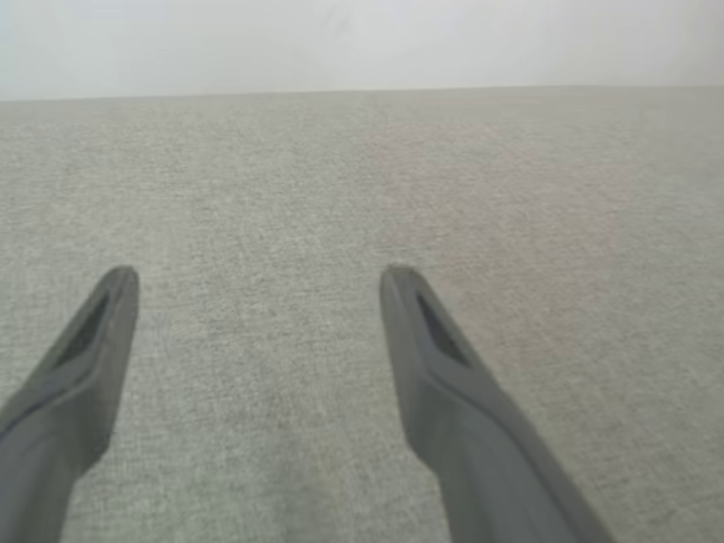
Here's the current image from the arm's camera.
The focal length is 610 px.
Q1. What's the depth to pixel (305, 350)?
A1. 17.5cm.

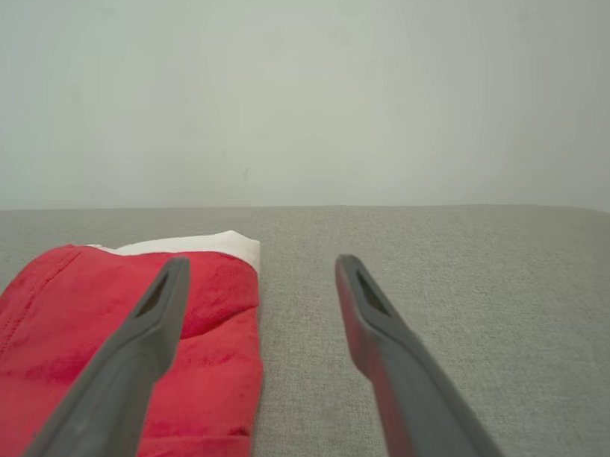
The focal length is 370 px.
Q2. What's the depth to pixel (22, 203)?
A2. 65.7cm.

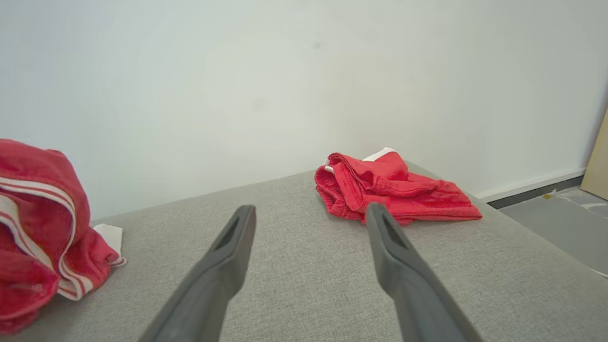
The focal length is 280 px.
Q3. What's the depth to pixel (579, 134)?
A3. 81.9cm.

